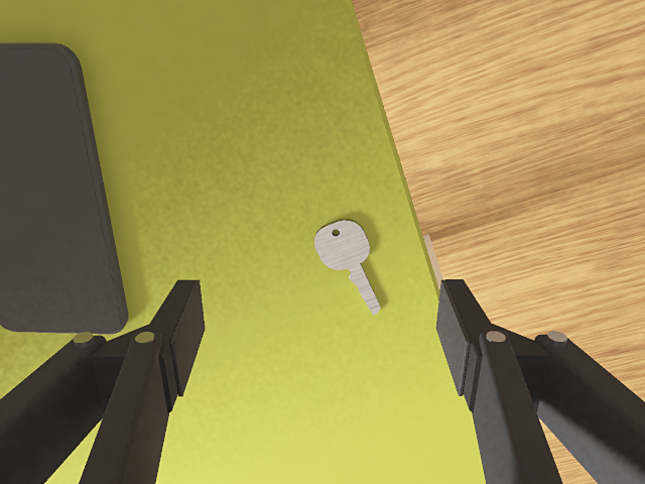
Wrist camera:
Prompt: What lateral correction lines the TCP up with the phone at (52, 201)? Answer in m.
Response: left: 0.131 m

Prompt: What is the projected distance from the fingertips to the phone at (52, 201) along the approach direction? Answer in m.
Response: 0.105 m

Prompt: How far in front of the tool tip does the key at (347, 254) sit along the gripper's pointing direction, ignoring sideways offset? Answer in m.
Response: 0.103 m

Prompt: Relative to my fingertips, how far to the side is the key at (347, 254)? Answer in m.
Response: right: 0.014 m

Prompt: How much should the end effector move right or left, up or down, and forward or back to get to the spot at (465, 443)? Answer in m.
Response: right: 0.089 m, down: 0.167 m and forward: 0.103 m

